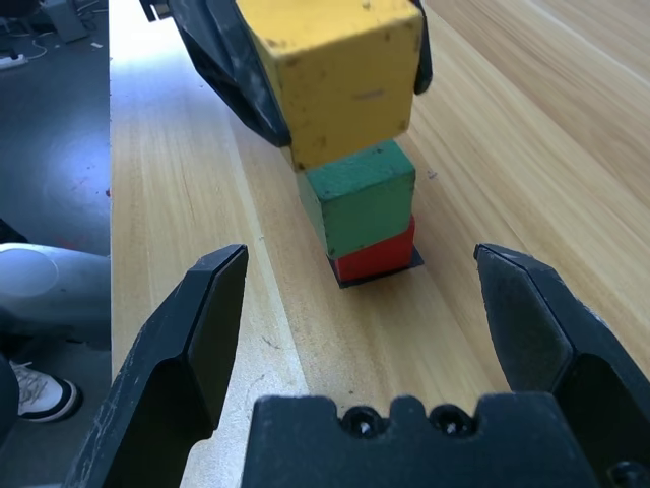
Estimate the distance between the camera and the surface at (89, 196). Round it. It's 1.3 meters away.
Estimate the distance between the camera and the surface at (38, 35). Round it. It's 2.0 meters away.
Estimate the distance between the camera and the surface at (344, 254). Round it. It's 0.2 meters away.
Estimate the distance between the camera and the surface at (440, 232). Round it. It's 0.2 meters away.
Estimate the distance between the camera and the surface at (25, 199). Round it. It's 1.3 meters away.
Estimate the distance between the camera and the surface at (99, 35). Round it. It's 2.0 meters away.
